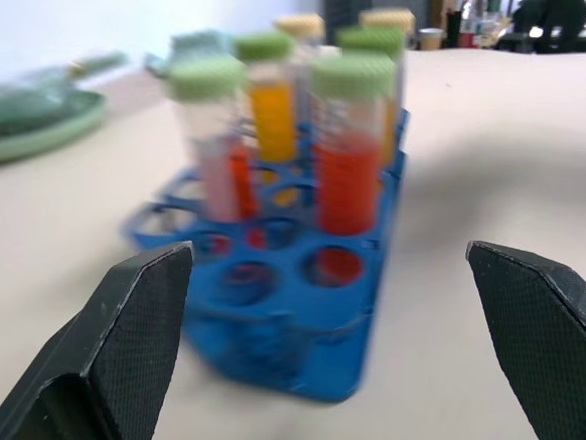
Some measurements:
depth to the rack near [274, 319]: 14.4 cm.
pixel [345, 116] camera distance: 15.7 cm.
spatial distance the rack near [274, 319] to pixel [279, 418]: 4.4 cm.
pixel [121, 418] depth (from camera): 6.3 cm.
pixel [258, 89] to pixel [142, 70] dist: 58.6 cm.
